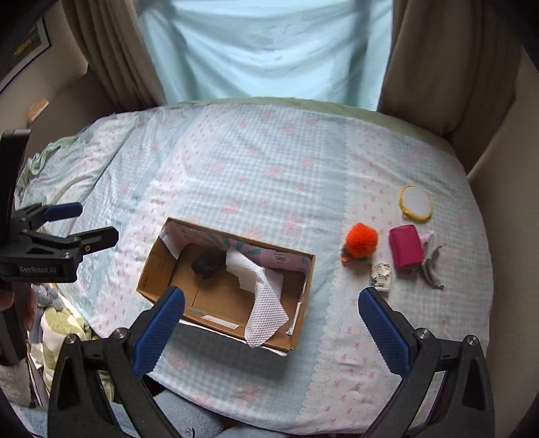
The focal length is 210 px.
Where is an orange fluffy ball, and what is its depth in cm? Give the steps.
Location: (362, 239)
Edges: (353, 257), (369, 226)
Span in pixels = sqrt((369 - 353)^2 + (257 - 226)^2) = 35 px
True span ≈ 7.2 cm
Depth = focal length * true span / span in pixels = 210 * 7.2 / 35 = 43.2 cm
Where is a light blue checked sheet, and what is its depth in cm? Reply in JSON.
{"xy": [279, 175], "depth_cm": 55.7}
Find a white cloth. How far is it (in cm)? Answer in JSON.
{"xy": [268, 315], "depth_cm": 31.0}
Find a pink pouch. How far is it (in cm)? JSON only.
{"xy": [405, 242], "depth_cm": 39.5}
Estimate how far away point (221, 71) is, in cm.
86.0
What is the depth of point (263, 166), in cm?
57.7
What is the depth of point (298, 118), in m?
0.66
